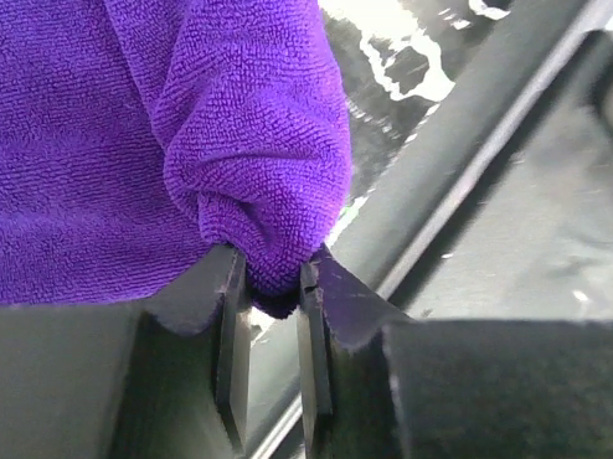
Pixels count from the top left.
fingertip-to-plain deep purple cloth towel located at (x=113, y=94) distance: 6 cm
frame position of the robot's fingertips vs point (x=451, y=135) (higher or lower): lower
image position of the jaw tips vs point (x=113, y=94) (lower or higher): lower
